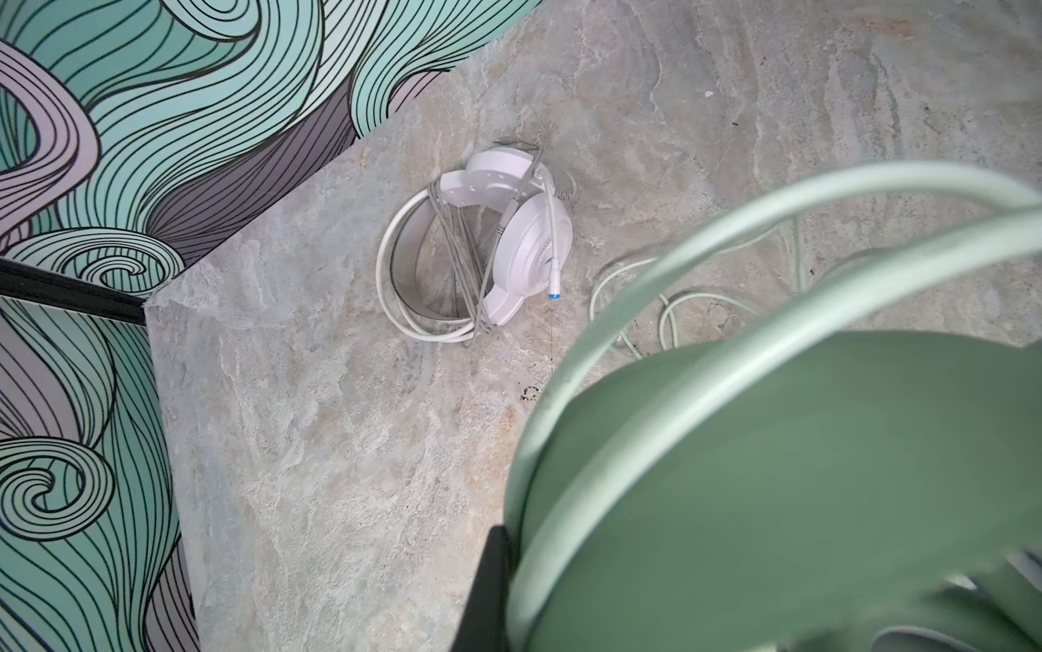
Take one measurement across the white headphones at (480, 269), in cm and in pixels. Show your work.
Physical size ≈ 16.8 cm
Opposite edges: (438, 180), (505, 322)
Apparent size = √((505 − 438)² + (322 − 180)²) = 157 px
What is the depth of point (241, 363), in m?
0.496
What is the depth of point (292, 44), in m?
0.429
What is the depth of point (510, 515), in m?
0.082
